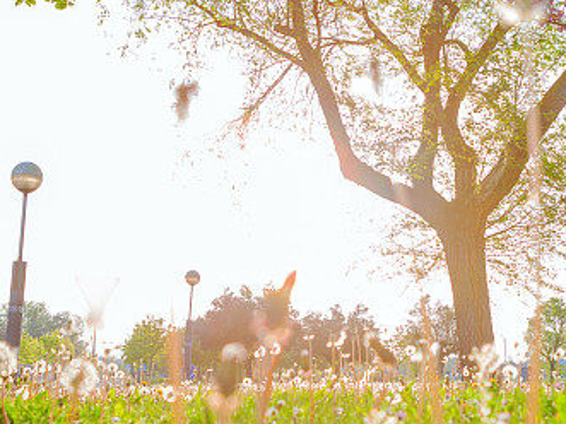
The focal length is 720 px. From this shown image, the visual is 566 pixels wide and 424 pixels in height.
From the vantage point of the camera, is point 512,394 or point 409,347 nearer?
point 512,394

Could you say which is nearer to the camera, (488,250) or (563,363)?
(563,363)

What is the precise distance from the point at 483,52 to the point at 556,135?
4141mm

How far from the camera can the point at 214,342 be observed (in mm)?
35186

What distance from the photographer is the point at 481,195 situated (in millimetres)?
13914

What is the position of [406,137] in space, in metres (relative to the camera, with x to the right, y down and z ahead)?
(2.76, -1.65, 15.90)

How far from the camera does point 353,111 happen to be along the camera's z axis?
15907mm

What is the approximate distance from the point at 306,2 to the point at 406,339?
8.25 metres

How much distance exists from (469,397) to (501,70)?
9.71 m

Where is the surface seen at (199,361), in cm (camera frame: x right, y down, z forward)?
(-420, 766, 3754)

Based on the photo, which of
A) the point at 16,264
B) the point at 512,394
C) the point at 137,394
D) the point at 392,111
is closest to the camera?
the point at 512,394

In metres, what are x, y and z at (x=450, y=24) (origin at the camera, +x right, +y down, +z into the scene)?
(3.29, -3.65, 13.92)

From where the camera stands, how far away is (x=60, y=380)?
513 cm

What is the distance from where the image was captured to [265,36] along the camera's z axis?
15101mm

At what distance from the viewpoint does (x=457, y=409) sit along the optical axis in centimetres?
431

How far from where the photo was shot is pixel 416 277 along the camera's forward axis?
2088 centimetres

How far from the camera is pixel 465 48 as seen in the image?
14.2 m

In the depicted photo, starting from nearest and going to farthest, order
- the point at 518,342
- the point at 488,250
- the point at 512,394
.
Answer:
the point at 512,394
the point at 518,342
the point at 488,250

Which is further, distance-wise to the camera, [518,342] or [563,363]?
[563,363]

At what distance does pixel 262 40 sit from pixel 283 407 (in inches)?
424

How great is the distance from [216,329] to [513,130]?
966 inches

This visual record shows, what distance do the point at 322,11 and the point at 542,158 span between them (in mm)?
6035

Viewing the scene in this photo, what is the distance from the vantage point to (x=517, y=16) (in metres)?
11.4
